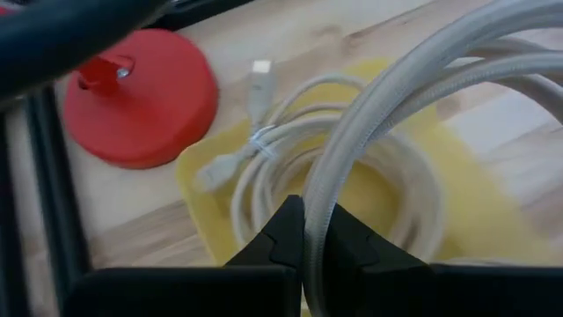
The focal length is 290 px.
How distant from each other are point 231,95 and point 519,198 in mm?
292

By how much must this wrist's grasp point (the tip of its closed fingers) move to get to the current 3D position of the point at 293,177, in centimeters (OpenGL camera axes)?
(-0.2, 0.5, -13.5)

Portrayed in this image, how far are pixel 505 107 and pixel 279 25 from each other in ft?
0.836

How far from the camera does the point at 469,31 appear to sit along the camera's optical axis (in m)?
0.083

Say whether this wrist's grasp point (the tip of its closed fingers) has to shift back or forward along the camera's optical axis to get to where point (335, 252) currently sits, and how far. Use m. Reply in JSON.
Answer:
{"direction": "back", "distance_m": 0.037}

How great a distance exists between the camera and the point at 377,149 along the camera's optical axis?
0.745 ft

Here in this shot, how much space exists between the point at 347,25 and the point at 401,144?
0.589 ft

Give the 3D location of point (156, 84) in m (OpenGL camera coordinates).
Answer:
(-0.126, 0.076, -0.280)

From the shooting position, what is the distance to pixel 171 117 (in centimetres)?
26.7

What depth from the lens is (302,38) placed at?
1.053ft

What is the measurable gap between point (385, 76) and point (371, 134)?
18 millimetres

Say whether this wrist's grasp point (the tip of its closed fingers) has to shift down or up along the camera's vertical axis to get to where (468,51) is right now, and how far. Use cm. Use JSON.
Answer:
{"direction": "up", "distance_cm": 5.4}

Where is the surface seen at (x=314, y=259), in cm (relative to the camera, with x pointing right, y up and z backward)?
(0.9, -2.9, -8.3)

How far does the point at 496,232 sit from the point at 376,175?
0.114 m

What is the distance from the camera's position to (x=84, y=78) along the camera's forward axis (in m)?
0.252

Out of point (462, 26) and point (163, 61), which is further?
point (163, 61)

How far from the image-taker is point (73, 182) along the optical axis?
0.271m

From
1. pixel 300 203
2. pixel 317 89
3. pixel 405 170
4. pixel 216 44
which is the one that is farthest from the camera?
pixel 216 44

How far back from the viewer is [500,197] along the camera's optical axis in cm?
25.6

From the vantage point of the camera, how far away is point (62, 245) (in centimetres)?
24.2

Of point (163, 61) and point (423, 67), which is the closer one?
point (423, 67)

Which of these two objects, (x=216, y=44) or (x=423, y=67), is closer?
(x=423, y=67)

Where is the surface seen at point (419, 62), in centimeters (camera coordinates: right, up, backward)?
(4.0, 2.9, -8.3)

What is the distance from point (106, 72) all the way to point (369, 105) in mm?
250

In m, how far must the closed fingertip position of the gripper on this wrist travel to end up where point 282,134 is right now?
0.097

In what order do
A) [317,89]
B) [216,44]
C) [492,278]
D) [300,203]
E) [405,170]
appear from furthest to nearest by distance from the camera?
1. [216,44]
2. [317,89]
3. [405,170]
4. [300,203]
5. [492,278]

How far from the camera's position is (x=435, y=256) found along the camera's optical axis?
24.2 cm
